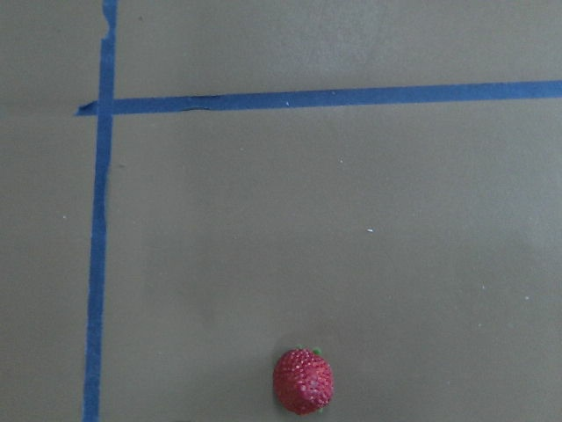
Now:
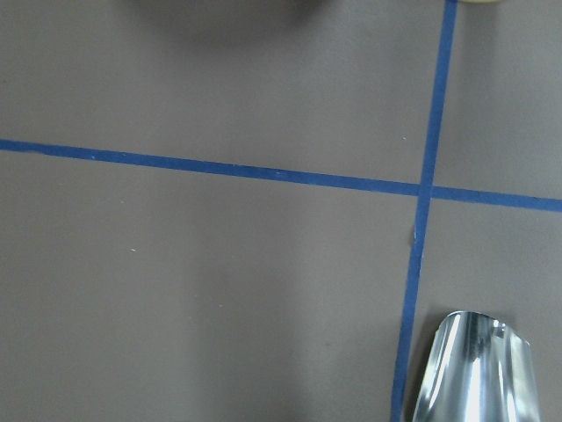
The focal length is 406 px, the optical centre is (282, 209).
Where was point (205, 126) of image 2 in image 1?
[453, 34]
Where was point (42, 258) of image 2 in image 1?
[224, 265]
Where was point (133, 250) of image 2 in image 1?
[369, 230]
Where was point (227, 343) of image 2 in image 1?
[547, 357]
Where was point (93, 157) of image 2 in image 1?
[288, 103]
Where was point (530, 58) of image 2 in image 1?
out of view
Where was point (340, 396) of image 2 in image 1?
out of view
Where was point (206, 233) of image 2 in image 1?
[481, 188]
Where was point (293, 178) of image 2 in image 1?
out of view
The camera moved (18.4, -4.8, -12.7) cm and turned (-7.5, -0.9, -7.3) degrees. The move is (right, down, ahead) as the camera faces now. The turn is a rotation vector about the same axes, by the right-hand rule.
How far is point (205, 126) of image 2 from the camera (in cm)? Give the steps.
Same point in image 1: (453, 34)
Lens distortion: small
Corrected for the turn = (453, 34) rotated by (7.5, 0.9, 7.3) degrees = (498, -9)
Shift in x = 498 - 205 = 293 px
Pixels from centre = 498 - 282 = 216 px
Depth = (focal length * move right - pixels from centre * move ahead) / shift = (406 * 18.4 - 216 * (-12.7)) / 293 = (7470.4 - (-2743.2)) / 293 = 10213.6 / 293 = 34.9 cm
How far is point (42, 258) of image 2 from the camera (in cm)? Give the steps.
Same point in image 1: (224, 265)
Lens distortion: small
Corrected for the turn = (224, 265) rotated by (7.5, 0.9, 7.3) degrees = (228, 204)
Shift in x = 228 - 42 = 186 px
Pixels from centre = 228 - 282 = -54 px
Depth = (focal length * move right - pixels from centre * move ahead) / shift = (406 * 18.4 - (-54) * (-12.7)) / 186 = (7470.4 - 685.8) / 186 = 6784.6 / 186 = 36.5 cm
